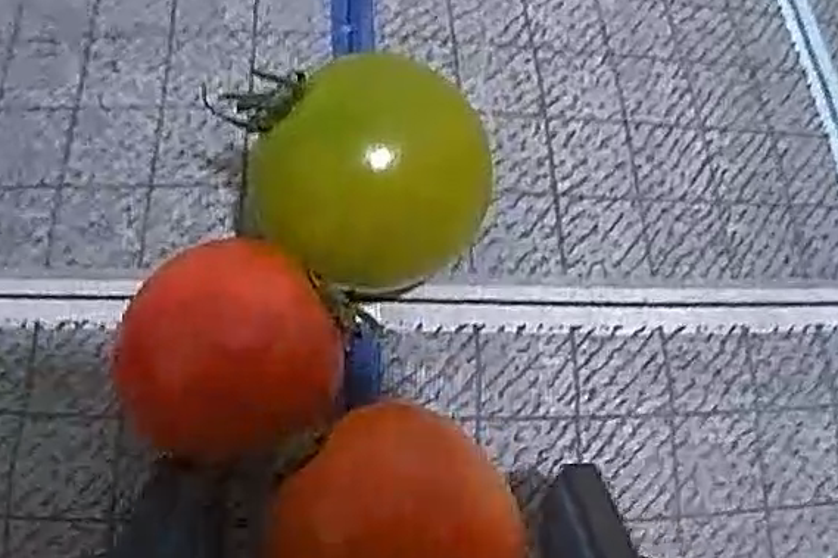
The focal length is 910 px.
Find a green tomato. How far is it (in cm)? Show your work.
Location: (373, 171)
Edges: (278, 115), (476, 234)
Apparent size = sqrt((476 - 278)^2 + (234 - 115)^2) = 231 px
True size: about 3.3 cm
Depth = focal length * true size / apparent size = 910 * 3.3 / 231 = 13.0 cm
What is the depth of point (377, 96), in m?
0.125
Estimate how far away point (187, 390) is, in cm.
11.3
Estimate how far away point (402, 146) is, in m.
0.123
